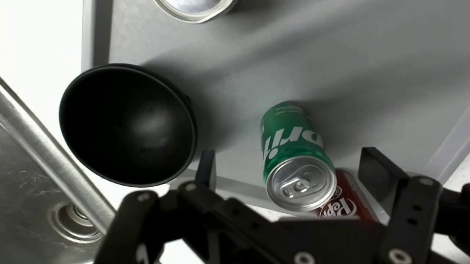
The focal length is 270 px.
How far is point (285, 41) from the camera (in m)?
0.260
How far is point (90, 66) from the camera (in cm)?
26.1
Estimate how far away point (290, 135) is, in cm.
21.9
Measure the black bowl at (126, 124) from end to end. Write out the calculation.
True size: about 12.1 cm
Edges: (63, 94), (192, 157)
Apparent size = sqrt((192 - 63)^2 + (157 - 94)^2) = 144 px
